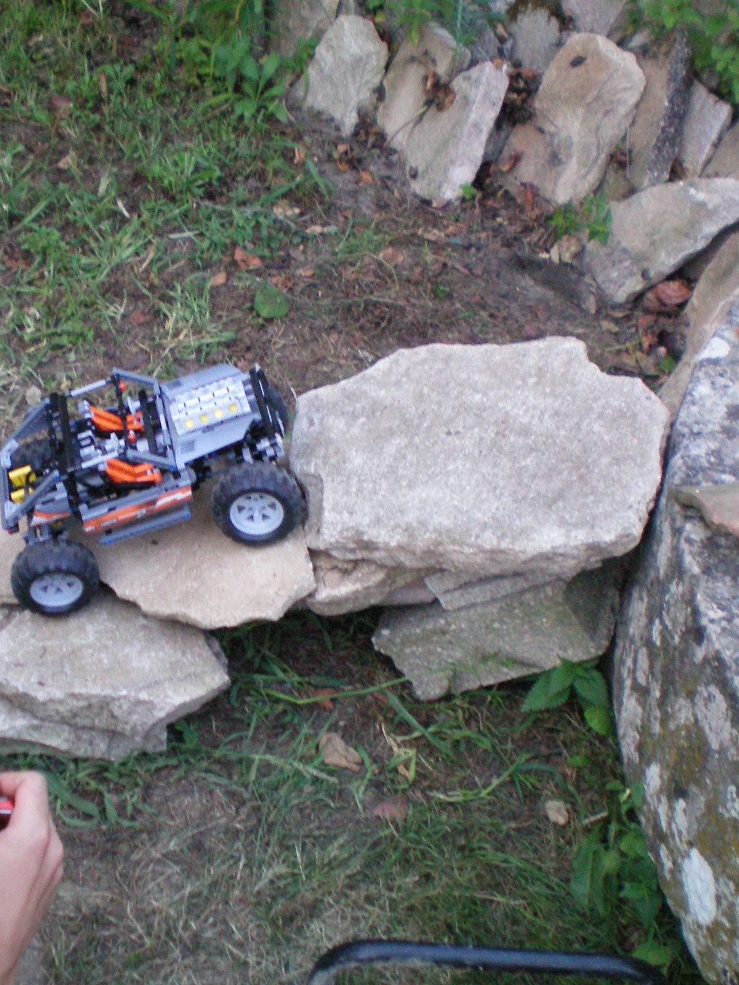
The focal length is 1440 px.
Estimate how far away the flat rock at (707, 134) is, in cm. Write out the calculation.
Edge pixels: (704, 86), (684, 177)
Actual size ≈ 15.4 cm
Size in the image = √((704 - 684)² + (177 - 86)²) = 93 px
Depth = focal length · actual size / size in the image = 1440 · 15.4 / 93 = 238.5 cm
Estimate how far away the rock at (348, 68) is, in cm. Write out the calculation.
Edge pixels: (370, 20), (323, 114)
Actual size ≈ 16.6 cm
Size in the image = √((370 - 323)² + (114 - 20)²) = 105 px
Depth = focal length · actual size / size in the image = 1440 · 16.6 / 105 = 227.7 cm
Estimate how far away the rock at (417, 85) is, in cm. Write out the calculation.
Edge pixels: (448, 32), (379, 126)
Actual size ≈ 18.5 cm
Size in the image = √((448 - 379)² + (126 - 32)²) = 117 px
Depth = focal length · actual size / size in the image = 1440 · 18.5 / 117 = 227.7 cm
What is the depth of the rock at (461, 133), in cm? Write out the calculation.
Edge pixels: (490, 61), (427, 199)
Actual size ≈ 24.0 cm
Size in the image = √((490 - 427)² + (199 - 61)²) = 152 px
Depth = focal length · actual size / size in the image = 1440 · 24.0 / 152 = 227.4 cm
